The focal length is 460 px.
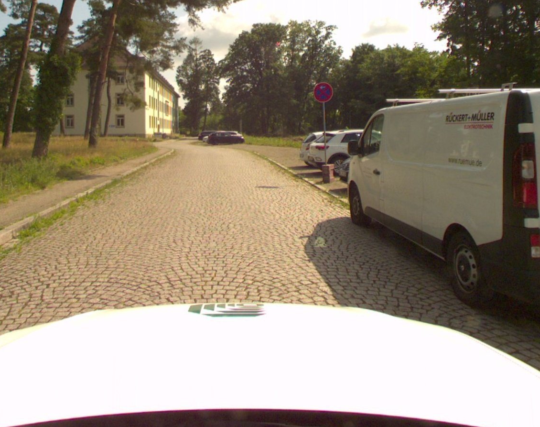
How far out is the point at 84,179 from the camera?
555 inches

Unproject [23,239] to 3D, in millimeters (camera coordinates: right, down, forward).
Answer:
(-3853, 398, 7029)

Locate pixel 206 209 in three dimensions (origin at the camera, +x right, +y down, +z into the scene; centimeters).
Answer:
(-126, -9, 897)

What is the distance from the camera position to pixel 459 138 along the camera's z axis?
4.52 meters

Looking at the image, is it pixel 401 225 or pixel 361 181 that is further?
pixel 361 181

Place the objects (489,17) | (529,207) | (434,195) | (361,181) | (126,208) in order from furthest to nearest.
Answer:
1. (489,17)
2. (126,208)
3. (361,181)
4. (434,195)
5. (529,207)

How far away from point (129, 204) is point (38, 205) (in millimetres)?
1856

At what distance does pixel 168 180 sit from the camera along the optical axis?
1436 cm

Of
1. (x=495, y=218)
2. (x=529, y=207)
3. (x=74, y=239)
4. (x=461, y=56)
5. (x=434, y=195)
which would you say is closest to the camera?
(x=529, y=207)

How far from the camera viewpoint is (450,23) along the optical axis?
2407 inches

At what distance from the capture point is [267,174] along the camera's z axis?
16.4 m

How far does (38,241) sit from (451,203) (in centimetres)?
547

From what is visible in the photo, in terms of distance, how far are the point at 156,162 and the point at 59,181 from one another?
10.0m

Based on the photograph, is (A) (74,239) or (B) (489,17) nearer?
(A) (74,239)

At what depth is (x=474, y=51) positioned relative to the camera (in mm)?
54944

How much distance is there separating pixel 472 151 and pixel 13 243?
239 inches

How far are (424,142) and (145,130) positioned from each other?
2875 inches

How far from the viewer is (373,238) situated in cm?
714

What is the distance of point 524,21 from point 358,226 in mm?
59896

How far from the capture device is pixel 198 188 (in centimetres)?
1225

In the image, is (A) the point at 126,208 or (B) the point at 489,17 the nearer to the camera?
(A) the point at 126,208

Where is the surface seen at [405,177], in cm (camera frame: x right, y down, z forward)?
(158, -45, 575)

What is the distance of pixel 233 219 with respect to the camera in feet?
26.7
